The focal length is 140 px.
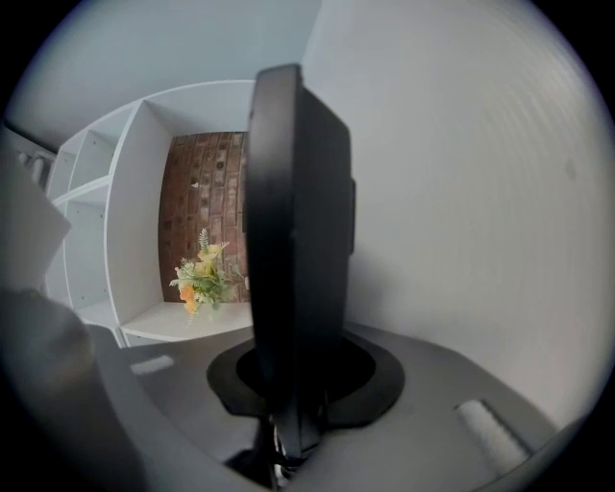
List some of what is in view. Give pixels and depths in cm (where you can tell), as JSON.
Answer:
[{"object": "brick wall", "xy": [208, 182], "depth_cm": 51.5}, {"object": "black monitor", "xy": [294, 239]}]

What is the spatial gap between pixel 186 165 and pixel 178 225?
0.882 ft

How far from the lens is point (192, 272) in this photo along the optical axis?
27.3cm

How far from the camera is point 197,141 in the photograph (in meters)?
0.48

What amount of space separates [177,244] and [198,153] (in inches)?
16.29

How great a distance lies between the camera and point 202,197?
1.678 ft

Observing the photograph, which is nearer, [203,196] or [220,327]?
[220,327]

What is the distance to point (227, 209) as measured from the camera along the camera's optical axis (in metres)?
0.54

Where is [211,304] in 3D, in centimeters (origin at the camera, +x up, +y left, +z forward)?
(-13.3, 22.9, 29.4)

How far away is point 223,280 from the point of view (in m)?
0.31

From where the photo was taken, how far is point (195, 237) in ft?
1.67

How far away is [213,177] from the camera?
20.51 inches

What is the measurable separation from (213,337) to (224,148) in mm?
750

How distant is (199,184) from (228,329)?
576 millimetres

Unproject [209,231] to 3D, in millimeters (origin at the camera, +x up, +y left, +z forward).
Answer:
(68, 408, 525)

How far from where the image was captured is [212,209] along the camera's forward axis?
527mm
